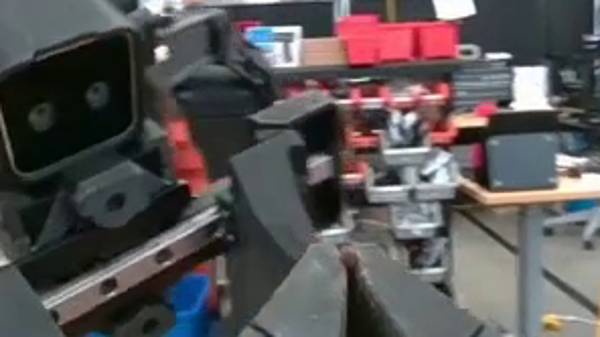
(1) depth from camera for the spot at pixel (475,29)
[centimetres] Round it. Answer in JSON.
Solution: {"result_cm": 499}
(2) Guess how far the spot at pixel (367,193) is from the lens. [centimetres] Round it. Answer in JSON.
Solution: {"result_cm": 229}
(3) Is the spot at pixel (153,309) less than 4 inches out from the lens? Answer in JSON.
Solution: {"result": false}
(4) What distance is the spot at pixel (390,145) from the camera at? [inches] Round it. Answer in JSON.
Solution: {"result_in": 89}
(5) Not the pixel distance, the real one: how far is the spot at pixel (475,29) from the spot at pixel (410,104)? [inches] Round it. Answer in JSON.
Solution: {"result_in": 118}
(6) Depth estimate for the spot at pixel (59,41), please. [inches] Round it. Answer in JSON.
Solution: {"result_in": 7}
